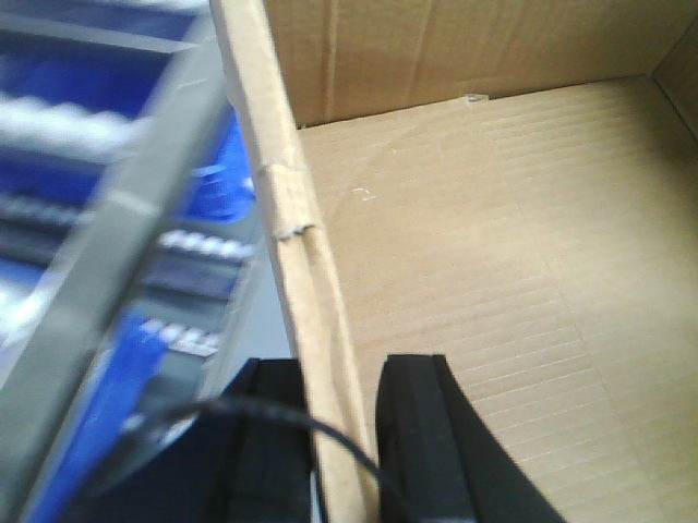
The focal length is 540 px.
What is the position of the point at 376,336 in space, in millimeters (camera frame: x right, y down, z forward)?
(21, 50, 278)

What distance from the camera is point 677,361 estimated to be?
0.969ft

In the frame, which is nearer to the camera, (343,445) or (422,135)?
(343,445)

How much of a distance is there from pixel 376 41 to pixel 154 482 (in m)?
0.264

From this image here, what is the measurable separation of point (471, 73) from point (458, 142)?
0.042 meters

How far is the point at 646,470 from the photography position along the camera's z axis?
26.8 cm

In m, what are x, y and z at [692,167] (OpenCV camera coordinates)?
(0.229, -0.046, 0.350)

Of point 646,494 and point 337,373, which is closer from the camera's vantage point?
point 337,373

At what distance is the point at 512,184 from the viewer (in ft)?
1.102

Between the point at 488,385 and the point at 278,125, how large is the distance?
220 mm

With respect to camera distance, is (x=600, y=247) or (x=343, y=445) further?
(x=600, y=247)

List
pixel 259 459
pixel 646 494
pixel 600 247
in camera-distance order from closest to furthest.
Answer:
pixel 259 459, pixel 646 494, pixel 600 247

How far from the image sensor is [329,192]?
324 mm

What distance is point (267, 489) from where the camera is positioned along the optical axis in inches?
2.93

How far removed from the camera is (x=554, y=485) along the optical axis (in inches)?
10.34

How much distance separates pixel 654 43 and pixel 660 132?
0.057 m

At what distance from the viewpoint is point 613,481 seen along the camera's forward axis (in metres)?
0.265

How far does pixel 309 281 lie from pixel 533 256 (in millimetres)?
249

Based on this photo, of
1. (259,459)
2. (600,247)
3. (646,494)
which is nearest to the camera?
(259,459)

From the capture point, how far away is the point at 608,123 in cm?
35.6

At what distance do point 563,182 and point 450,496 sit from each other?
0.304 metres

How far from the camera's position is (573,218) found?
0.327 m

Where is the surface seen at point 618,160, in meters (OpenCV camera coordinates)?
(0.179, -0.050, 0.345)
